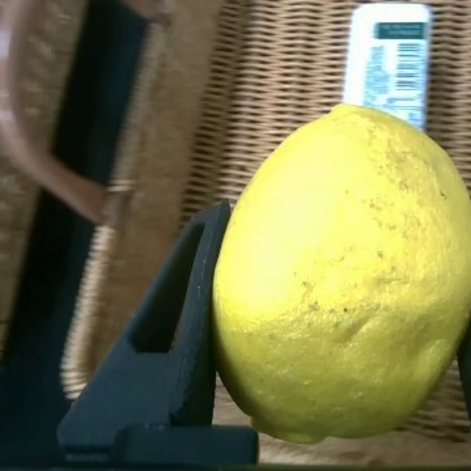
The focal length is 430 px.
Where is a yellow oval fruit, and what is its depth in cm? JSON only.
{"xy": [344, 288], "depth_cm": 9.0}
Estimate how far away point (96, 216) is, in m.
0.194
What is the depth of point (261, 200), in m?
0.104
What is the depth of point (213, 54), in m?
0.280
